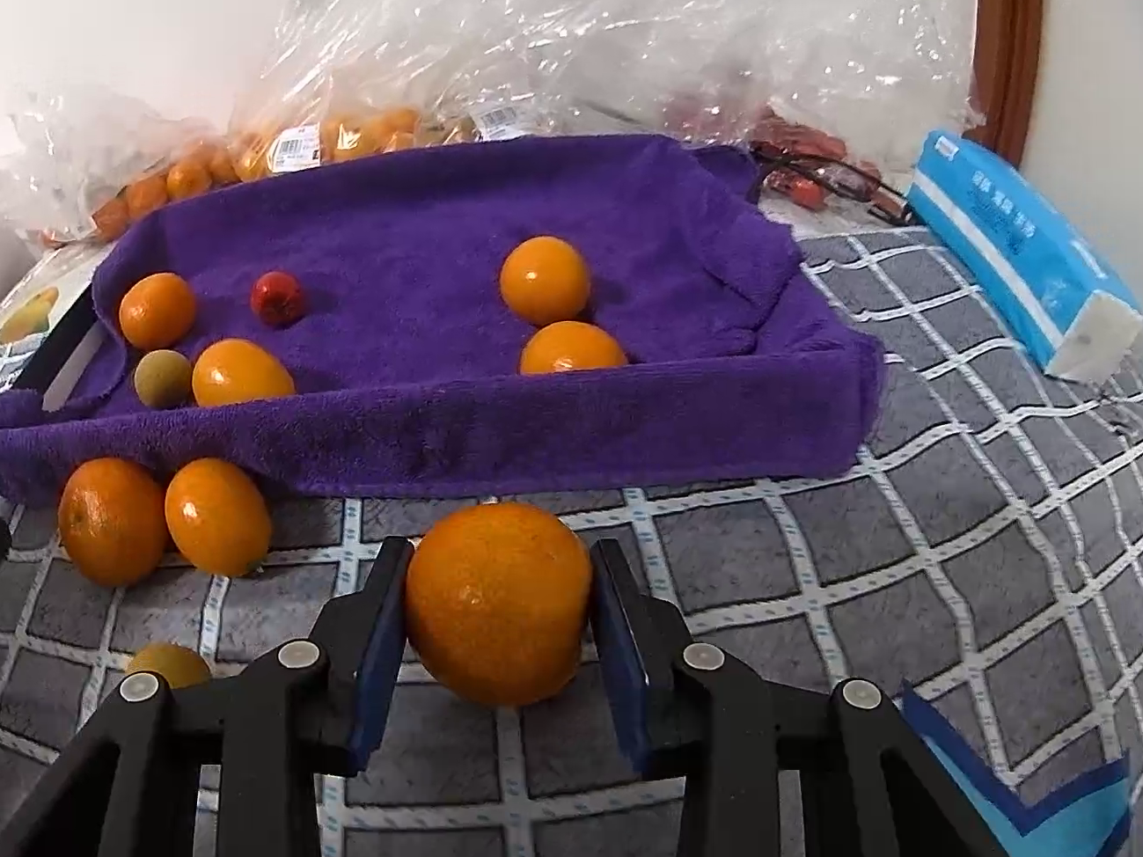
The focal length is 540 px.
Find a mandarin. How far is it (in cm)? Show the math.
Pixel: (498, 576)
Endpoints: (405, 590), (585, 615)
Apparent size = √((585 − 405)² + (615 − 590)²) = 182 px
True size ≈ 3.5 cm
Depth = focal length × true size ÷ apparent size = 540 × 3.5 ÷ 182 = 10.4 cm
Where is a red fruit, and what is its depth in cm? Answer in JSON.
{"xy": [278, 298], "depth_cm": 21.4}
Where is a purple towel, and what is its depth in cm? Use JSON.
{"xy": [747, 377], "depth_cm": 13.6}
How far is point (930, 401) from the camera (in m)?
0.15
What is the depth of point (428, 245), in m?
0.26
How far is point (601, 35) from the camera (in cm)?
26.4
